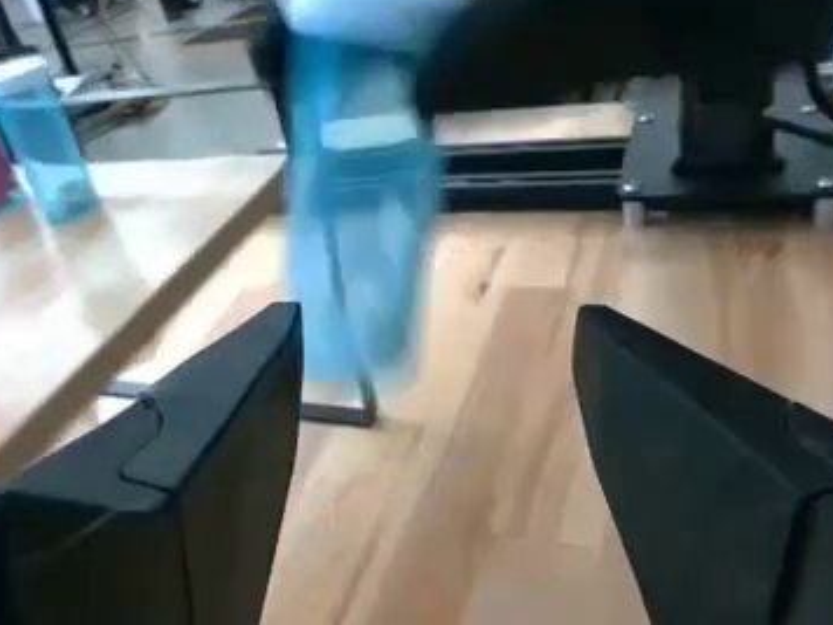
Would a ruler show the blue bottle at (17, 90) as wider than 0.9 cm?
yes

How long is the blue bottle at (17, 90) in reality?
6.6 cm

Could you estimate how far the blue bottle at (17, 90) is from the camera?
28.3 cm

